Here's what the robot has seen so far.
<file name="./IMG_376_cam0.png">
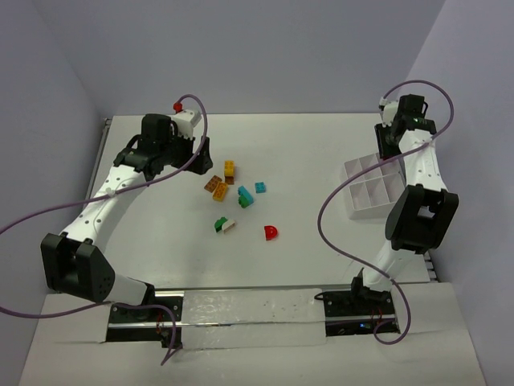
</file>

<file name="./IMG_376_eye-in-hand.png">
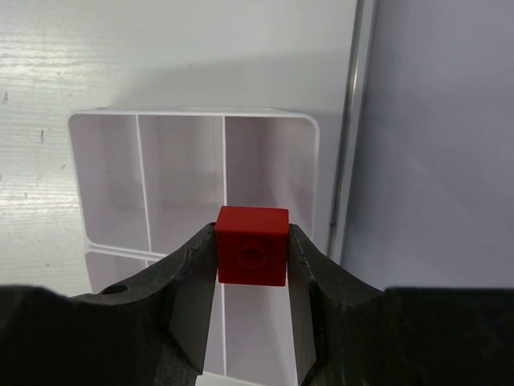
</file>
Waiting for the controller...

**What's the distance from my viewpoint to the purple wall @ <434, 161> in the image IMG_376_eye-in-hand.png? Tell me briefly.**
It's 24.0 cm away.

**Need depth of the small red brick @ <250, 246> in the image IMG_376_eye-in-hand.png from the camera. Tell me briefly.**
Maybe 13.5 cm.

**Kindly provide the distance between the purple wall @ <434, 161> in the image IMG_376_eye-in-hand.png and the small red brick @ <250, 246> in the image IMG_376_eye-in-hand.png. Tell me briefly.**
Approximately 17.8 cm.

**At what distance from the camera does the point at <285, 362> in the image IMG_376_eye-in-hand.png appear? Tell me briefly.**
23.3 cm.

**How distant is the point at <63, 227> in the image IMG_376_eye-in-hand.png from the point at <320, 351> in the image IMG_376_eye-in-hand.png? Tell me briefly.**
29.9 cm or so.

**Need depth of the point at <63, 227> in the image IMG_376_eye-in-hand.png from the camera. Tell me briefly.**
Approximately 28.8 cm.

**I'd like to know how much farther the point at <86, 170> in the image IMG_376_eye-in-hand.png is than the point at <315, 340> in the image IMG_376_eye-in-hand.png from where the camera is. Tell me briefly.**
That's about 16.4 cm.

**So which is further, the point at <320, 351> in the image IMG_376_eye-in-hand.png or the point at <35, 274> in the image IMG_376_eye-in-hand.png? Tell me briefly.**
I'd go with the point at <35, 274> in the image IMG_376_eye-in-hand.png.

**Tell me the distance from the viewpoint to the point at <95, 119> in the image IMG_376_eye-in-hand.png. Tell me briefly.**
Depth: 23.8 cm.

